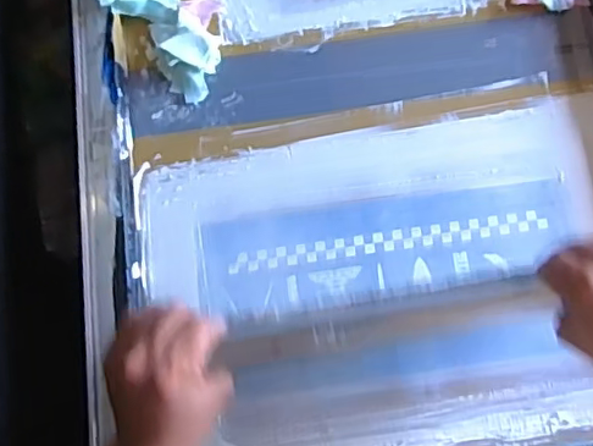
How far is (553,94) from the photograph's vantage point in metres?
0.629

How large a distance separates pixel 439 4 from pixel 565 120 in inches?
6.57

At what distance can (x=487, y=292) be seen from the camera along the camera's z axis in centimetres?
58.4

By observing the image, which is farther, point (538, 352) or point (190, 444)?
point (538, 352)

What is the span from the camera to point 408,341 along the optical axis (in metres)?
0.592

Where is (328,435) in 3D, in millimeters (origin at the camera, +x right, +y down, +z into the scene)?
(30, 181, 603)

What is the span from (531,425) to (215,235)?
0.323 m

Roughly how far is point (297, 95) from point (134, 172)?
16.9 centimetres

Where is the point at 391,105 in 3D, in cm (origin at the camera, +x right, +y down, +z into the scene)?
(9.1, -11.2, 64.0)

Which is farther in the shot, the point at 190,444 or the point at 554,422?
the point at 554,422

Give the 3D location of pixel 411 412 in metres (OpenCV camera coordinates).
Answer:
(0.101, 0.162, 0.597)

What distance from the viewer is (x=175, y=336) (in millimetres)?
481

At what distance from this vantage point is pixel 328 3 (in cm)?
66.9

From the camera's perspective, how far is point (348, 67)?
2.193 feet

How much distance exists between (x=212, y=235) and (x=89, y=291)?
0.115m

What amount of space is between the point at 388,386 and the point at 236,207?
210mm

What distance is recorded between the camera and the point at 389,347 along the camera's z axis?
591 mm

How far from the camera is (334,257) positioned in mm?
626

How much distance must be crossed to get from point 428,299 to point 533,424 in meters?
0.140

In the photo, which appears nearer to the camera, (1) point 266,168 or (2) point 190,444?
(2) point 190,444

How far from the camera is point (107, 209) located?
0.638 meters
